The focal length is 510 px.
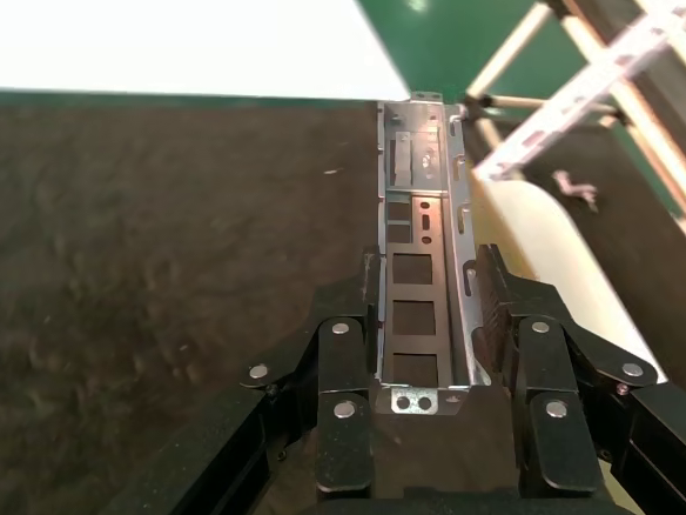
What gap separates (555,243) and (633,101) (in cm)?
49.2

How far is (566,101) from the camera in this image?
0.449 metres

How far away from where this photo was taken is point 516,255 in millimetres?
350

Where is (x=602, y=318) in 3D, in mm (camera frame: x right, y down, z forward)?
(230, 54, 431)

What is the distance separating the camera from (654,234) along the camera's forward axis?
1.337 metres

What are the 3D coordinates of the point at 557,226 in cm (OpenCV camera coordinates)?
(20.6, -3.0, 47.2)

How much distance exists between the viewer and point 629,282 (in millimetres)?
1168

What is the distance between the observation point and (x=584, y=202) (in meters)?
1.223

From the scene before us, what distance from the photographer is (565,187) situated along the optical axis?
3.948ft

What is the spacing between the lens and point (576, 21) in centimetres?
101.6

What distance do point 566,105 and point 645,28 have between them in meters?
0.086

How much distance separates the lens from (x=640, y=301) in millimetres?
1159

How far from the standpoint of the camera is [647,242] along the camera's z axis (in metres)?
1.293

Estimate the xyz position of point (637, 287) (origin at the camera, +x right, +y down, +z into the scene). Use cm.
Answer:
(72.1, 7.4, 117.8)
